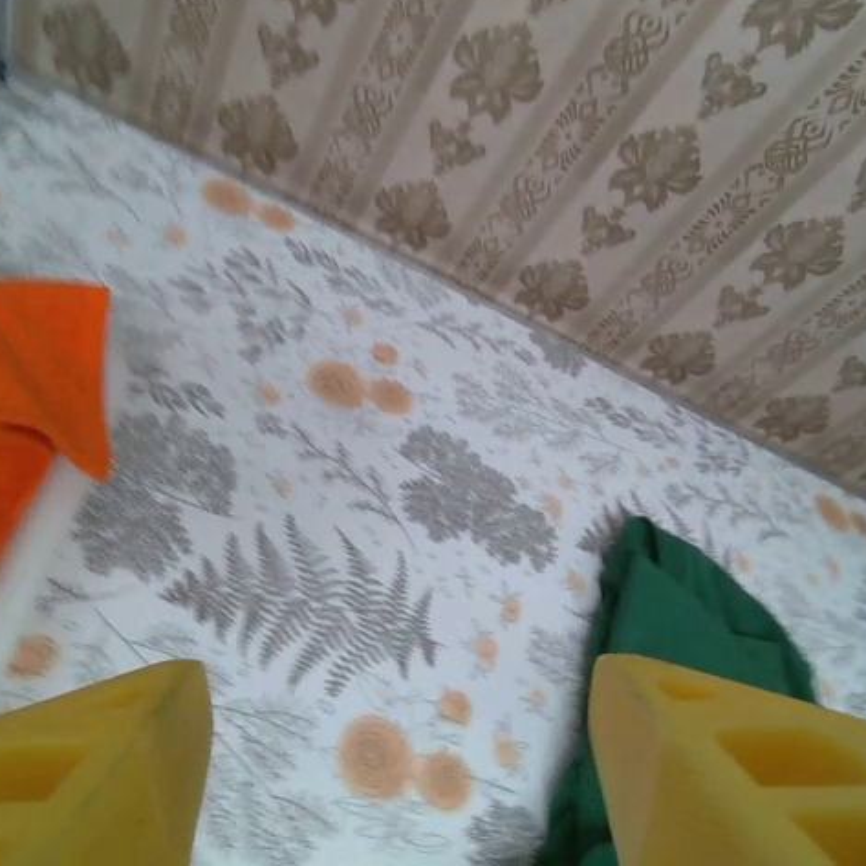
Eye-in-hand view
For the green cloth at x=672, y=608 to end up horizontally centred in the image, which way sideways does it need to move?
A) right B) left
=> B
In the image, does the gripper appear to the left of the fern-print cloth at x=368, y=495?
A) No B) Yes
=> A
